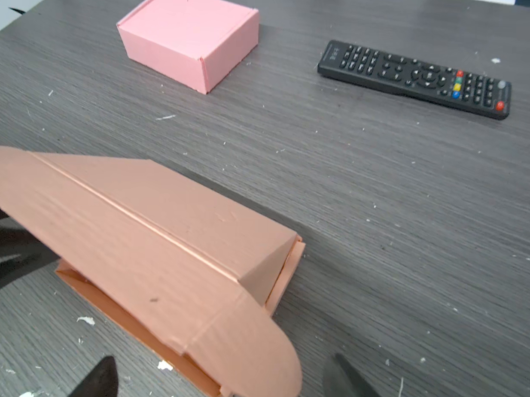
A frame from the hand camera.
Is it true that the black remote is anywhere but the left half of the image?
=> Yes
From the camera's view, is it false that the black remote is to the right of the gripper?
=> No
